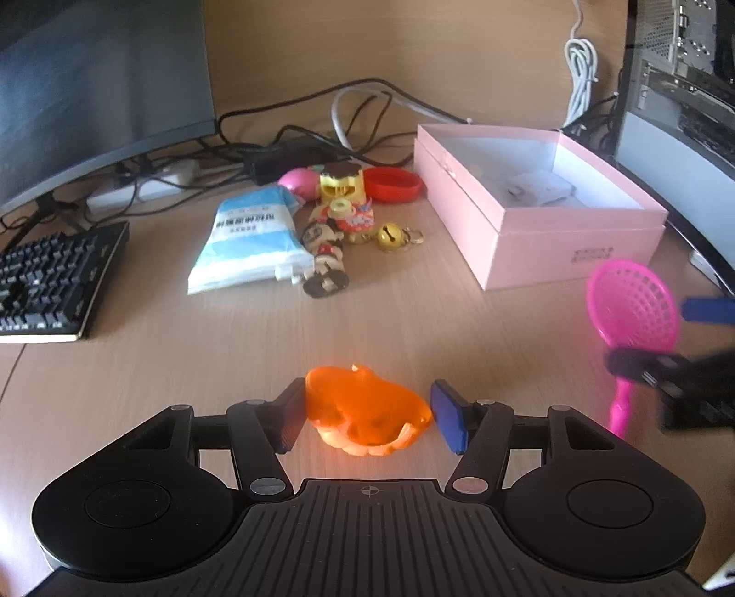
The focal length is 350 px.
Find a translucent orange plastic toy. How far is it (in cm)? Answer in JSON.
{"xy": [361, 413], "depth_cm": 12.5}
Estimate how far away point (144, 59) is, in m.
0.214
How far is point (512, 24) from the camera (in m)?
0.315
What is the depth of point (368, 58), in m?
0.353
